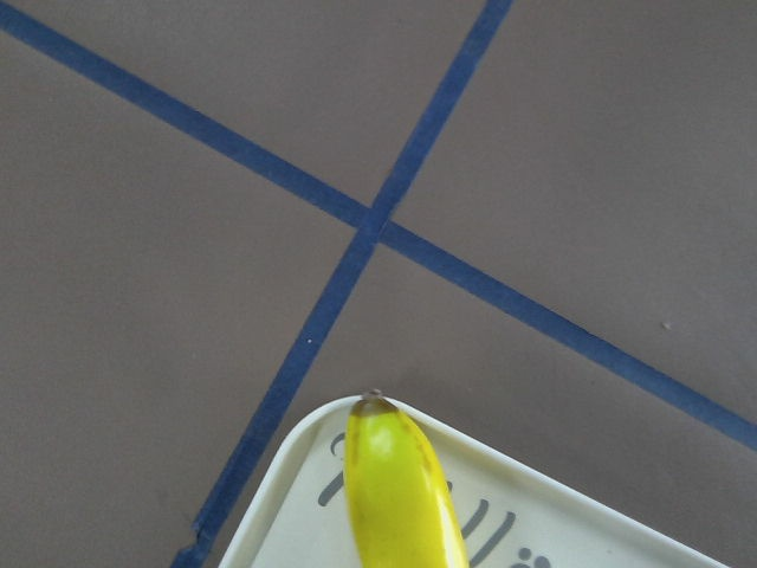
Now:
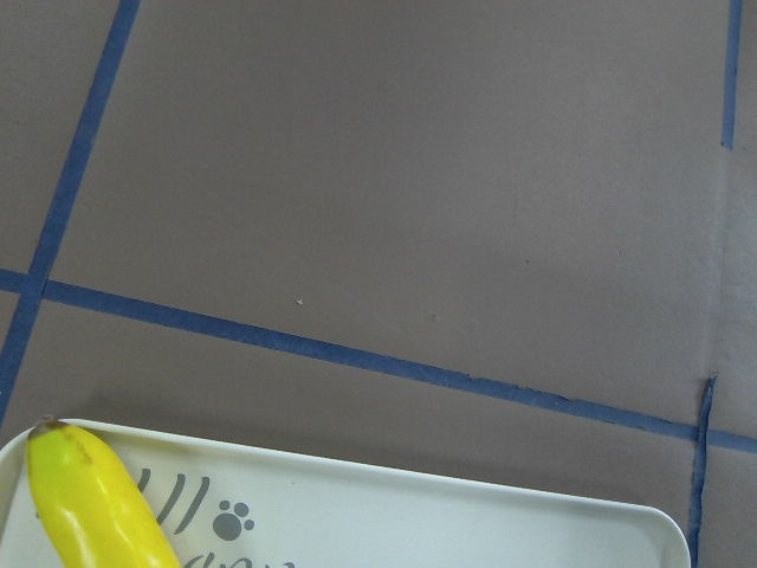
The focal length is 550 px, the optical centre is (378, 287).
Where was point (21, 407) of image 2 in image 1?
[329, 365]
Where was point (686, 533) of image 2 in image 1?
out of view
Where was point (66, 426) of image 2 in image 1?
[398, 411]
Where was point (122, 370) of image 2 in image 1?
[446, 353]
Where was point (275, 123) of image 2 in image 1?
[684, 93]
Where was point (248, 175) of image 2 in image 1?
[640, 151]
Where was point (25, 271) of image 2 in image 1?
[368, 203]
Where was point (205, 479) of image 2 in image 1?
[510, 515]
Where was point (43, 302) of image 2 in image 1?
[378, 246]
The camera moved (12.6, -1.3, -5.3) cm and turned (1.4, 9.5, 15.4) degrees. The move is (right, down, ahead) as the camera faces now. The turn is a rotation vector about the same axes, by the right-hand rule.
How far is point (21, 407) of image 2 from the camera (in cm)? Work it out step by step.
Match in image 1: (329, 365)
Lens distortion: small
Corrected for the turn = (329, 365) rotated by (-1.4, -9.5, -15.4) degrees = (261, 404)
Parallax in x = 261 - 21 = 240 px
Pixels from centre = 261 - 378 = -117 px
Depth = (focal length * move right - pixels from centre * move ahead) / parallax = (550 * 12.6 - (-117) * (-5.3)) / 240 = (6930 - 620.1) / 240 = 6309.9 / 240 = 26.3 cm
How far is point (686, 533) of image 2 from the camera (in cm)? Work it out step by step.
Match in image 1: out of view, so can't triangulate
Depth by eye ≈ 34.5 cm
